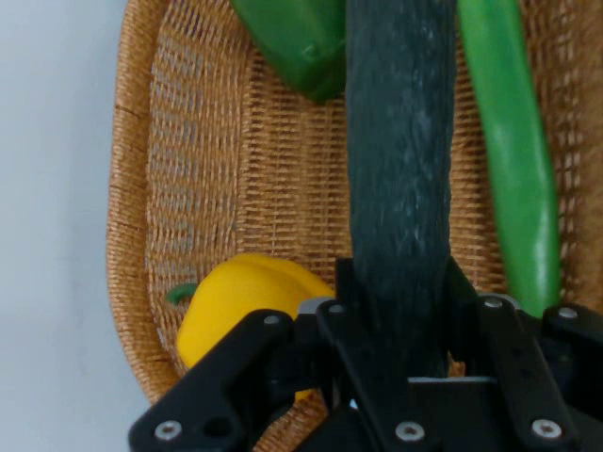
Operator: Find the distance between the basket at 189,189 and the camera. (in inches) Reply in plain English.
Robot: It's roughly 14.4 inches from the lens.
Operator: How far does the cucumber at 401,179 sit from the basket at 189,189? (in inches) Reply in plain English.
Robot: They're about 9.3 inches apart.
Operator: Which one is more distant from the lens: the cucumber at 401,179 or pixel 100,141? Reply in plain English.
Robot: Pixel 100,141 lies farther out.
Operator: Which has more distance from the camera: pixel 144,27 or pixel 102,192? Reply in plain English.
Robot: That's pixel 102,192.
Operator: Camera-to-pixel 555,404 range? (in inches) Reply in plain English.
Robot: Close to 4.0 inches.
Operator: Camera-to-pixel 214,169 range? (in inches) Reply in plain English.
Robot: Its depth is about 14.6 inches.
